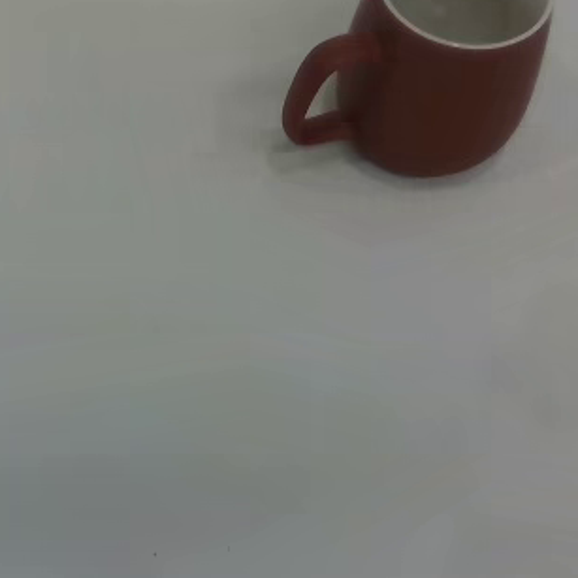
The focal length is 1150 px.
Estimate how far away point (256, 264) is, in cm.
56.5
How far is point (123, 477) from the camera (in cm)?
51.5
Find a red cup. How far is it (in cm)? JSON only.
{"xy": [437, 64], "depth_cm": 50.2}
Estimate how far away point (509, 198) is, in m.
0.582
